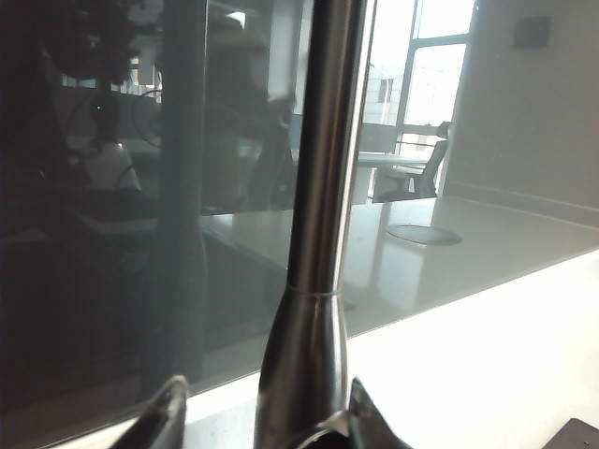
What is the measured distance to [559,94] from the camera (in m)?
0.462

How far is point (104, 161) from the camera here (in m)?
0.188

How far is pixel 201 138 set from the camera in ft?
0.699

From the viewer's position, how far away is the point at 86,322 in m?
0.202

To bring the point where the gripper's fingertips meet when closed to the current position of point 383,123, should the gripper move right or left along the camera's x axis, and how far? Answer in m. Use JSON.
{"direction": "right", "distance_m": 0.062}

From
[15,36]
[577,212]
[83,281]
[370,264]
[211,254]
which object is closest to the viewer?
[15,36]

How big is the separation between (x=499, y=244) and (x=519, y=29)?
0.213 m

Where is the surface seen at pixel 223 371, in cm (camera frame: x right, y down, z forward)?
(-5.2, 9.0, 26.2)

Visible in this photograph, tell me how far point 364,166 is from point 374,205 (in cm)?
3.4

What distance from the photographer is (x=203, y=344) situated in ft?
0.810

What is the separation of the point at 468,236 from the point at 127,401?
32.6 cm

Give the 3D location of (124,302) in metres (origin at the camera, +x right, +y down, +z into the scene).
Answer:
(-0.090, 0.038, 0.211)

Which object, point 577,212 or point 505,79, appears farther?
point 577,212

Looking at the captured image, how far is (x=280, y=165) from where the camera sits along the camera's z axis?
0.814ft

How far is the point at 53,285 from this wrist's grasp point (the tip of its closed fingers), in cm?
14.0

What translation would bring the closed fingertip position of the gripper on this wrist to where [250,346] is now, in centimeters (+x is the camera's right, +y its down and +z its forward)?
(-2.7, 3.9, 17.7)

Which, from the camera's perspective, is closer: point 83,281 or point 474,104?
point 83,281

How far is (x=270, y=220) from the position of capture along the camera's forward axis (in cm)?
25.5

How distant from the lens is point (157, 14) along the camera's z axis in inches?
7.28

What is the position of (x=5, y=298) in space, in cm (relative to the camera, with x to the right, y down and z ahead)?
(-12.7, 3.1, 18.0)

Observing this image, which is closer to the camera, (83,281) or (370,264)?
(83,281)

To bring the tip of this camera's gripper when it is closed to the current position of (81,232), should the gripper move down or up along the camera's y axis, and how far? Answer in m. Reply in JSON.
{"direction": "up", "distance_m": 0.035}

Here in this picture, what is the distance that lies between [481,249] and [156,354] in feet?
1.109

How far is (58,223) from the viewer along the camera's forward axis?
184mm

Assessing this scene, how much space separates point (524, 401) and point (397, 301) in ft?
0.445

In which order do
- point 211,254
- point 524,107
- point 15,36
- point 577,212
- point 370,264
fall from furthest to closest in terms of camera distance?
point 577,212, point 524,107, point 370,264, point 211,254, point 15,36
